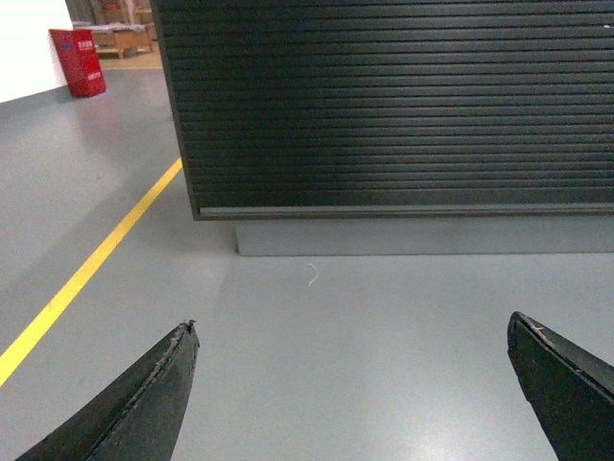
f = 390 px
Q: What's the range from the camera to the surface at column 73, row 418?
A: 6.8cm.
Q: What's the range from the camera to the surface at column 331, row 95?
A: 84.9cm.
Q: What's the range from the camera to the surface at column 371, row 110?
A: 86.5cm.
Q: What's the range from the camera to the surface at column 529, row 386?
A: 9.1cm.
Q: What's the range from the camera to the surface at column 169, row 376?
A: 8.3cm.
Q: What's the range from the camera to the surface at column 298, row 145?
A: 90.7cm.
